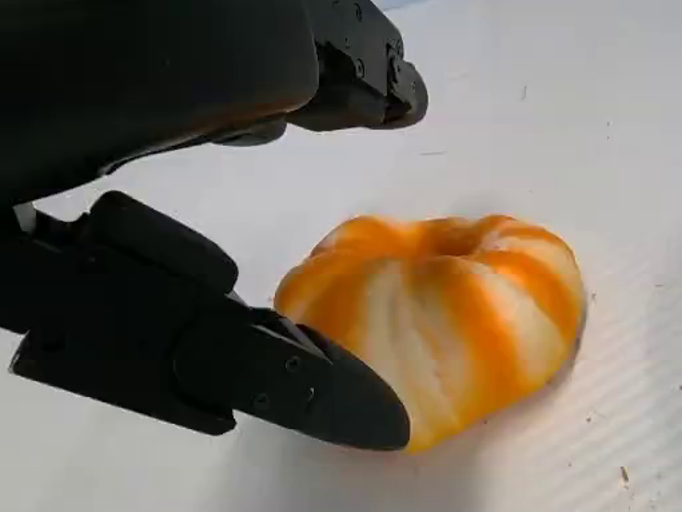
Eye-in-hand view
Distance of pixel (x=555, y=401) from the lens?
approximately 17.6 centimetres

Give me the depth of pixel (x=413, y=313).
approximately 16.4 centimetres

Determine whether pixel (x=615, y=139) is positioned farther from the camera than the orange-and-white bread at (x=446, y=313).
yes

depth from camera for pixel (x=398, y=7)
approximately 46.9 centimetres

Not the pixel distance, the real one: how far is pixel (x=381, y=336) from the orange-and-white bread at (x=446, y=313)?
approximately 2.1 centimetres

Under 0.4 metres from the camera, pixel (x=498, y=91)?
yes

